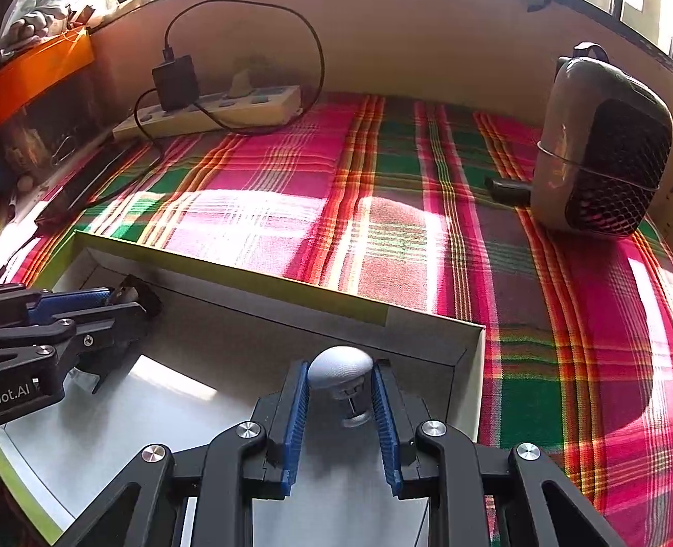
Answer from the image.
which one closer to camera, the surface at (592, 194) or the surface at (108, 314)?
The surface at (108, 314).

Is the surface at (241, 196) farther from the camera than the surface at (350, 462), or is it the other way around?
The surface at (241, 196).

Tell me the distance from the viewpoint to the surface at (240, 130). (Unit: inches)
11.9 inches.

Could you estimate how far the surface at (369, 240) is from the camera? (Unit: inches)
7.4 inches.

